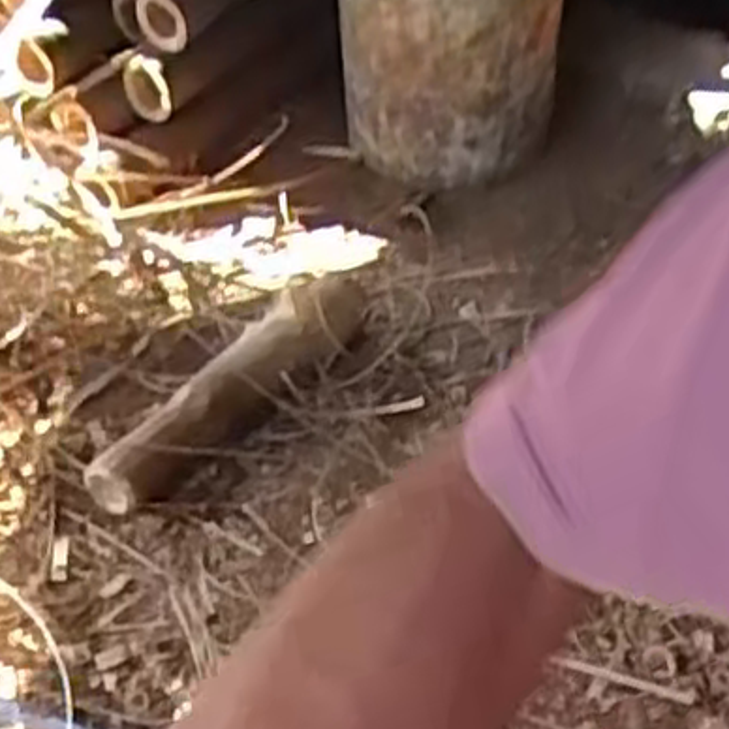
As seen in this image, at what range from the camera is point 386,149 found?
166.8cm

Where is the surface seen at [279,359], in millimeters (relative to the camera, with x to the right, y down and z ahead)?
(-85, -4, 1322)

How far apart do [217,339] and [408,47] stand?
17.37 inches

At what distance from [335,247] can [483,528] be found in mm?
1255

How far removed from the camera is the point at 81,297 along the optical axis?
1.45 m

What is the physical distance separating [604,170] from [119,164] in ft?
2.08

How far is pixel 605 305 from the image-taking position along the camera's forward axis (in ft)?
1.23

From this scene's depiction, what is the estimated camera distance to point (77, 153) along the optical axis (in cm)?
163.5

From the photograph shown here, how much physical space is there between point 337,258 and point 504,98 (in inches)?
11.09

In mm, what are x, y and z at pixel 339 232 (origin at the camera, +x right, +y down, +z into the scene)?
(-31, -162, 1638)

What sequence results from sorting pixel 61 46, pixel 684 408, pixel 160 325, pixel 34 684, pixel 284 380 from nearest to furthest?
pixel 684 408 < pixel 34 684 < pixel 284 380 < pixel 160 325 < pixel 61 46

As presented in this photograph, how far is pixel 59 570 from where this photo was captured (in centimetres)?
117.7

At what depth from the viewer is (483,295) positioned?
4.720ft

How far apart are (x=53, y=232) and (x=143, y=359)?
201 millimetres

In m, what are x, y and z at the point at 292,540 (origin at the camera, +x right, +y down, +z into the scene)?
(-0.066, 0.161, 1.198)

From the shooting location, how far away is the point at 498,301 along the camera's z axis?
1.43 metres

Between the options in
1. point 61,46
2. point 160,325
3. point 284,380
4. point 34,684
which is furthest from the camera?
point 61,46

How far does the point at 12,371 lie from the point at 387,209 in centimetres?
53.6

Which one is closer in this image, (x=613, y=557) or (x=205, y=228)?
(x=613, y=557)

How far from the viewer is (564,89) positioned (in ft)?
5.59

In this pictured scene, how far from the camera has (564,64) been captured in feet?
5.55

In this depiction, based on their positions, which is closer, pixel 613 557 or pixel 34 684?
pixel 613 557

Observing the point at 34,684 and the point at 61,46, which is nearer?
the point at 34,684
